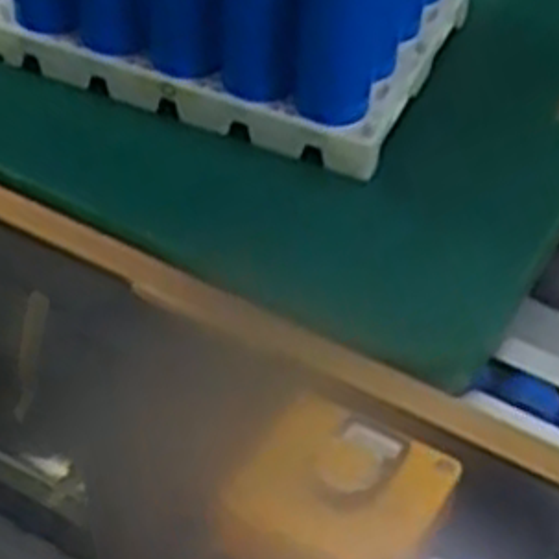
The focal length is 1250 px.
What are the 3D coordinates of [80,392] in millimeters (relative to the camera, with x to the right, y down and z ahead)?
(-110, 62, 708)

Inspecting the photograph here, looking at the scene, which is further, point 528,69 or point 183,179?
point 528,69

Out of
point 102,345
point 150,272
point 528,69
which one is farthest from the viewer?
point 528,69

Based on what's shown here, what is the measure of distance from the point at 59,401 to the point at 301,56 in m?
0.247

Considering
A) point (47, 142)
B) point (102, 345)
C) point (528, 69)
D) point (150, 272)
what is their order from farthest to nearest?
point (528, 69) → point (47, 142) → point (102, 345) → point (150, 272)

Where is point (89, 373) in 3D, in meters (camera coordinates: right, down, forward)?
(-0.103, 0.051, 0.692)

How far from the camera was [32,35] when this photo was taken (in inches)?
27.17

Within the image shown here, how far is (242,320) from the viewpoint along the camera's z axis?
605mm

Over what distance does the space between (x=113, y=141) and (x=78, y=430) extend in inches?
6.50

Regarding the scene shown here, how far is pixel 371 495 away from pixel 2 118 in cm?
34.9

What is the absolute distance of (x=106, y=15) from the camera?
0.682 metres

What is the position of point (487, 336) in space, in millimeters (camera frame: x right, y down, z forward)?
(99, 27, 593)

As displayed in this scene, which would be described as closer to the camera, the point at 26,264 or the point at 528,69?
the point at 26,264

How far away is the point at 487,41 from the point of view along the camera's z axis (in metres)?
0.882

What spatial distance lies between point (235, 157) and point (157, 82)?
0.190 feet

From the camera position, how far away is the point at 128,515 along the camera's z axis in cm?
72.7

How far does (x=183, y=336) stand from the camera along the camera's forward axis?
62.8 cm

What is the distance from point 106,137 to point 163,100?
0.054 meters

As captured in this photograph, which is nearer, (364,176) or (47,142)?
(364,176)

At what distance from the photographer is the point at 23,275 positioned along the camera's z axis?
0.660m

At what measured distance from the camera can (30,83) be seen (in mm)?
712

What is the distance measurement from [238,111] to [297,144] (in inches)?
1.47

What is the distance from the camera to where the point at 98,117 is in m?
0.701
